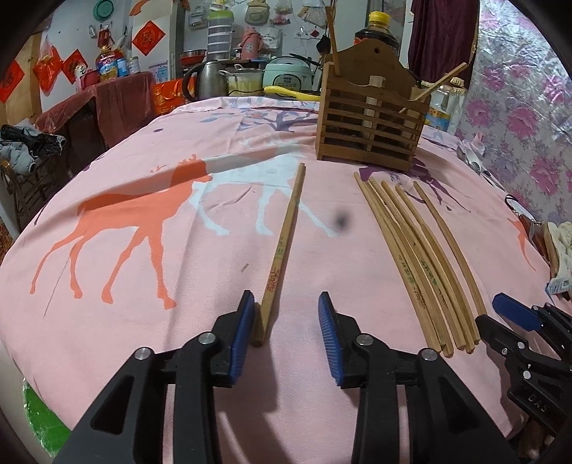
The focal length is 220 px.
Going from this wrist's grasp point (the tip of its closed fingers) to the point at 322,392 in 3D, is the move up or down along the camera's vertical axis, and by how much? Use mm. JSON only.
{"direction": "down", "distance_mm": 39}

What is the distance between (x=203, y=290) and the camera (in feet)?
0.419

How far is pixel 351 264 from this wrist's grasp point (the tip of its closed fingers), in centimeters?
5.5

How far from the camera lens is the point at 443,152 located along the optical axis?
0.435 metres

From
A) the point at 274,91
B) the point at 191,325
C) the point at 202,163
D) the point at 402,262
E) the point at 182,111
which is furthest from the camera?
the point at 274,91

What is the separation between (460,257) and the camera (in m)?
0.167

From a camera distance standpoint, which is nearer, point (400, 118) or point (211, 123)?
point (400, 118)

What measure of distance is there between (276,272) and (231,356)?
0.078m

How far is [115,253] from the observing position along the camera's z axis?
0.138 metres

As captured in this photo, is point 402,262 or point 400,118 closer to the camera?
point 402,262

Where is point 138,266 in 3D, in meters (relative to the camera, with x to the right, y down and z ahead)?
(-0.108, 0.017, 0.134)

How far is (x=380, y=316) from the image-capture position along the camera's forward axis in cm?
12.4

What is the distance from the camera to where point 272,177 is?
0.231 m

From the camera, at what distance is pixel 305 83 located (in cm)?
74.1

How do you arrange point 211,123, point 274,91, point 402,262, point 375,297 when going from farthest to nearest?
point 274,91, point 211,123, point 402,262, point 375,297

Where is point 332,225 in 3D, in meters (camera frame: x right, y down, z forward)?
(0.038, -0.015, 0.183)

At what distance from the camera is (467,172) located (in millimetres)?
361

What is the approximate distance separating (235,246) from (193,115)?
1.594 feet

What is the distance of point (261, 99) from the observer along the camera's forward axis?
528 millimetres

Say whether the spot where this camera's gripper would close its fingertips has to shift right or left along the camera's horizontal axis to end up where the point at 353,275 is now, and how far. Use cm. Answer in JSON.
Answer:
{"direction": "right", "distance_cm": 4.6}

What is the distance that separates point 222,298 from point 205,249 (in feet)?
0.144

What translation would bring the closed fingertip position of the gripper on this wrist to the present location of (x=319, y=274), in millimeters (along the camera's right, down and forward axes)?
(22, -14, 15)

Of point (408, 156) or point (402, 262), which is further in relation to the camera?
point (408, 156)

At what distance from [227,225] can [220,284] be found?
0.057 metres

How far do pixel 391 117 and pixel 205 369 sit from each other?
1.053 ft

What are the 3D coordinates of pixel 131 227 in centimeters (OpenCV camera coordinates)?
(-13.9, -1.4, 16.1)

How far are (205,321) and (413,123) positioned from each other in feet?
1.069
